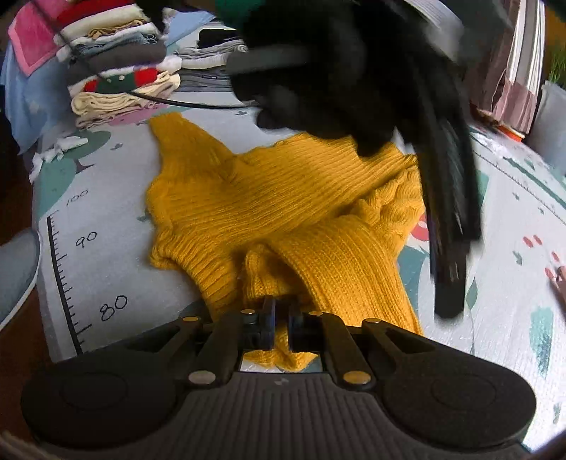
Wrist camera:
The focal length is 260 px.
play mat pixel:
(106, 248)
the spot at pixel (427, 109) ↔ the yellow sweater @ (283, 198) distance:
7.3 inches
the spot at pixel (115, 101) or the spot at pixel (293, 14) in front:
the spot at pixel (293, 14)
